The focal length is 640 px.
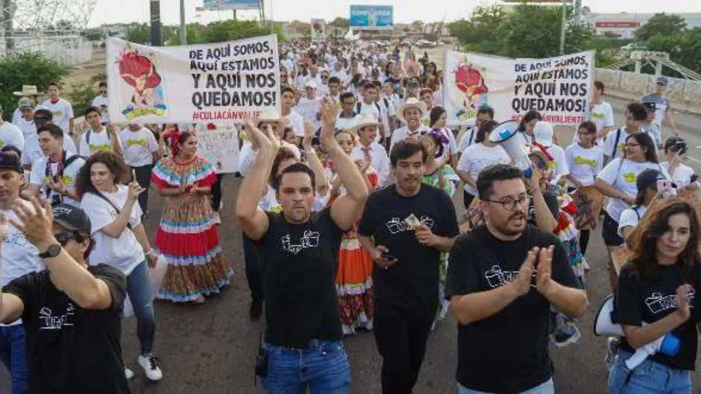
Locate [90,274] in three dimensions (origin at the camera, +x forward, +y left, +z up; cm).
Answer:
(264, 107, -32)

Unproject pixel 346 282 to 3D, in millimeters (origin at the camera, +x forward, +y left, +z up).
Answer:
(5465, 30, -731)

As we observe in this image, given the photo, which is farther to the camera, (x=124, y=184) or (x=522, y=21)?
(x=522, y=21)

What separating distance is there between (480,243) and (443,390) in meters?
2.13

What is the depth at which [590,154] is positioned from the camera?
699 centimetres

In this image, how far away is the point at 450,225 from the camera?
4105mm

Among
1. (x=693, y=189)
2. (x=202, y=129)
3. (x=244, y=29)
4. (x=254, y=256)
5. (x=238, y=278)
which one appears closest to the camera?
(x=693, y=189)

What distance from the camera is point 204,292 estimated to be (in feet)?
21.0

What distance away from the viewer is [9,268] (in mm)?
3877

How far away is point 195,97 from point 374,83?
4799 mm

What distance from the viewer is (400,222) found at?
4059 millimetres

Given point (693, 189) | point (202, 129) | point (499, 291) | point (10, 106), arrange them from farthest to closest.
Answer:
1. point (10, 106)
2. point (202, 129)
3. point (693, 189)
4. point (499, 291)

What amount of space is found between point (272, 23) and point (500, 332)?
38158mm

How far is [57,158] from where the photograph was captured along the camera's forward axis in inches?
231

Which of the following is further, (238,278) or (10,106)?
(10,106)

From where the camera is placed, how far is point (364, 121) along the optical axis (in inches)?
262

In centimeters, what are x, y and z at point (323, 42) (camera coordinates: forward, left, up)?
(6344, 272, 1532)

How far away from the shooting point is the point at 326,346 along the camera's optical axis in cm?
341

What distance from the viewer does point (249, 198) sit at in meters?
3.27

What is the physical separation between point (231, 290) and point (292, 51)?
32423mm

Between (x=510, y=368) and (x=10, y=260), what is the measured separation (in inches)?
117

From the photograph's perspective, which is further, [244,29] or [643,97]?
[244,29]

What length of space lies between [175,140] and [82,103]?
51.6 feet
